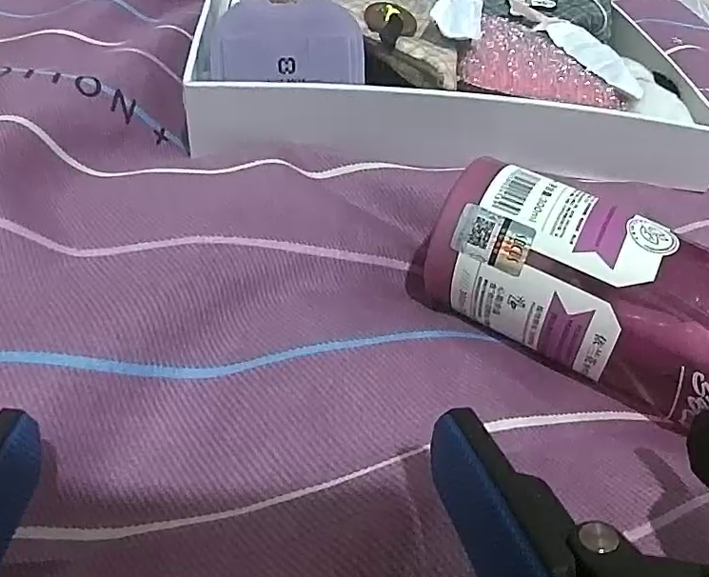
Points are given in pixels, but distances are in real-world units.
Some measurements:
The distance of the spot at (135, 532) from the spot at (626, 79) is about 0.273 m.
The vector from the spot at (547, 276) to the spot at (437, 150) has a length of 0.092 m.
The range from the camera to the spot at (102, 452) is 0.130 m.
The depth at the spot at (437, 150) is 0.241 m.
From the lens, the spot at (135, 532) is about 0.121 m away.
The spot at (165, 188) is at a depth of 0.198 m.
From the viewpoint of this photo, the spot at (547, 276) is 0.170 m away.
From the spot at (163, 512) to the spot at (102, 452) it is 0.022 m.
